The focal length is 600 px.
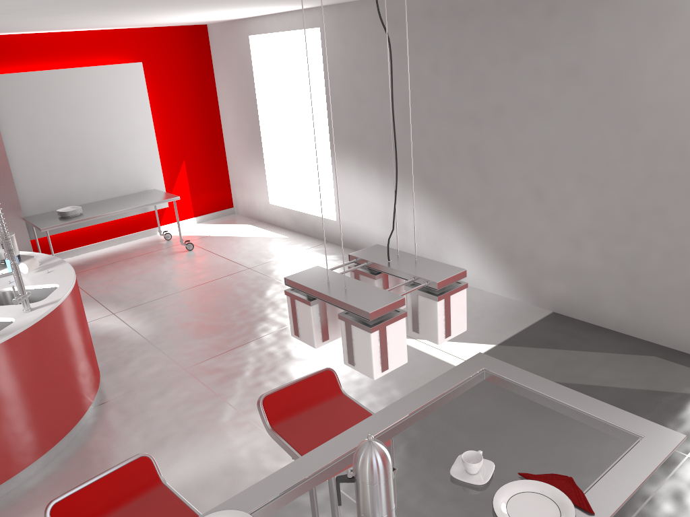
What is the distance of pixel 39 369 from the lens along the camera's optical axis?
11.4 ft

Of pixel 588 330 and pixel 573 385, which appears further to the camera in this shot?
pixel 588 330

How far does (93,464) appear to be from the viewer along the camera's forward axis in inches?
140

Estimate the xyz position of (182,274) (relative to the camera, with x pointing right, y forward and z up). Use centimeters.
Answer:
(-177, 651, -17)

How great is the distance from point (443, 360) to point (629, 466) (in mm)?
2607

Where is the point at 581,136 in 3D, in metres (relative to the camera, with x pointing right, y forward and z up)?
(1.72, 4.36, 0.89)

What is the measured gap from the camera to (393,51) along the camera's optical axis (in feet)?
18.1

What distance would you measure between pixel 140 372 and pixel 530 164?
11.3 feet

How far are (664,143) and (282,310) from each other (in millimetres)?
3290

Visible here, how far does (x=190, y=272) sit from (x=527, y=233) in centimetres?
359

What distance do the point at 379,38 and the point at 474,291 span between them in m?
2.53

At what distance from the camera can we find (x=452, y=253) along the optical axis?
5.66m

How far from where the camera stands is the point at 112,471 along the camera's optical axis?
2.16 metres

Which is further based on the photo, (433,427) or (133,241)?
(133,241)

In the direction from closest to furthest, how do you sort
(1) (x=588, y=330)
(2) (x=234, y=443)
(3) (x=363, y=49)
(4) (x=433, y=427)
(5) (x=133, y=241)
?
(4) (x=433, y=427), (2) (x=234, y=443), (1) (x=588, y=330), (3) (x=363, y=49), (5) (x=133, y=241)

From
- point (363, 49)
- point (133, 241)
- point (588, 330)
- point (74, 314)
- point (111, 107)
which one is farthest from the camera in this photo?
point (133, 241)

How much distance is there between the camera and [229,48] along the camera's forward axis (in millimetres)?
7650

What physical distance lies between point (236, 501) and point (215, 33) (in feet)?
23.7

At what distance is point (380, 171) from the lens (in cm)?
611

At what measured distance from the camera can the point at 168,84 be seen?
7751 mm

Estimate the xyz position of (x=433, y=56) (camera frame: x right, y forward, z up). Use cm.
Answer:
(77, 518, 175)

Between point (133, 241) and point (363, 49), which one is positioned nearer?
point (363, 49)

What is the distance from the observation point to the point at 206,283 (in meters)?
6.21
